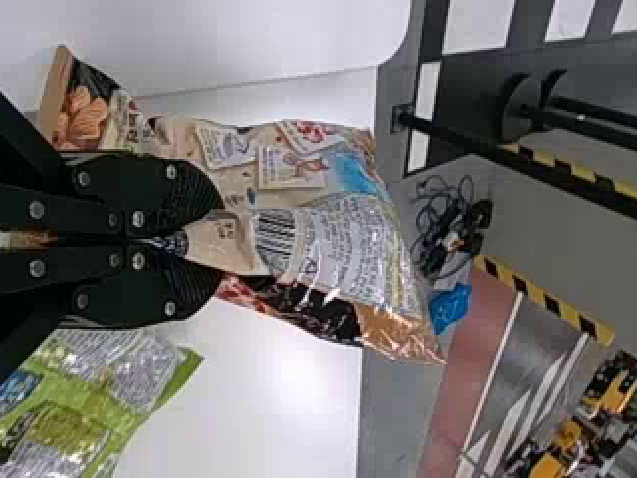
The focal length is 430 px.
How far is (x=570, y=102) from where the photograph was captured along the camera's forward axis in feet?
6.834

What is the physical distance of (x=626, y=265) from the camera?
1.729 m

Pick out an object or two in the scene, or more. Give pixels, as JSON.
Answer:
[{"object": "almond-print bag", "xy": [84, 114]}, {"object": "snack bag", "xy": [349, 247]}]

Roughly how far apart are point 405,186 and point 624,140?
88.1cm

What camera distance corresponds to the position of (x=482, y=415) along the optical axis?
4269mm

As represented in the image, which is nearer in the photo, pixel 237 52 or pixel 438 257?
pixel 237 52

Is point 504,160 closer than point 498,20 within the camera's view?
Yes

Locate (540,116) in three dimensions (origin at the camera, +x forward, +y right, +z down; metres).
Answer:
(1.851, 0.998, -0.552)

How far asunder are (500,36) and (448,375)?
2396 millimetres

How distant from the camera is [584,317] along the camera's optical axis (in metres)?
1.922

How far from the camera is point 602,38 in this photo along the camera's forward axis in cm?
218.4

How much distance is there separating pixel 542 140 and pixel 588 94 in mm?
637

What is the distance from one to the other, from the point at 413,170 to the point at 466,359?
2.065 metres

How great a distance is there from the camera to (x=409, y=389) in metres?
2.890

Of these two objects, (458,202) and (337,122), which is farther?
(458,202)

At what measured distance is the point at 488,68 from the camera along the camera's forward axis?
170.8 centimetres

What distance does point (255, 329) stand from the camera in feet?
1.618

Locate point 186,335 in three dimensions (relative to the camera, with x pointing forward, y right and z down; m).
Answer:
(0.434, -0.128, 0.094)
